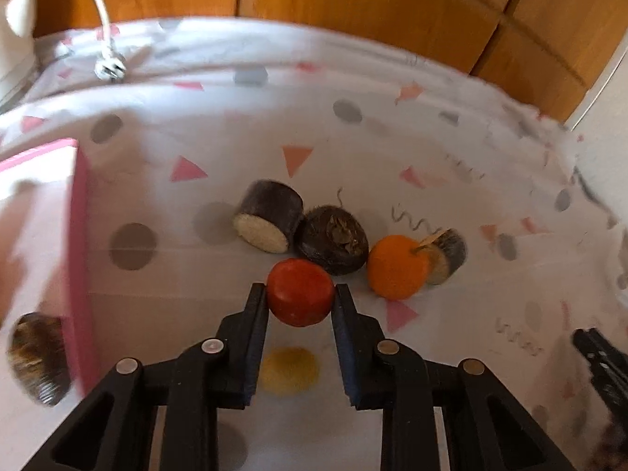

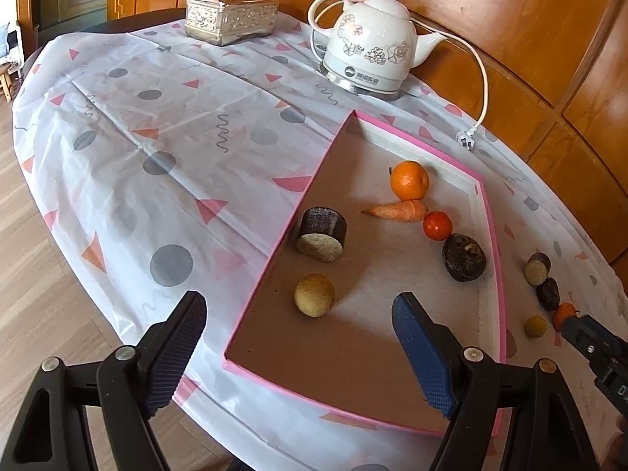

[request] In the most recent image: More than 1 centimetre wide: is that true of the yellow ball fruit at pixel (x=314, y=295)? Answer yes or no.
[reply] yes
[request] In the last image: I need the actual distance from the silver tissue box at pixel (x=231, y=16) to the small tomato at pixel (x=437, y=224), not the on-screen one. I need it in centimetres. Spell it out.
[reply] forty-nine centimetres
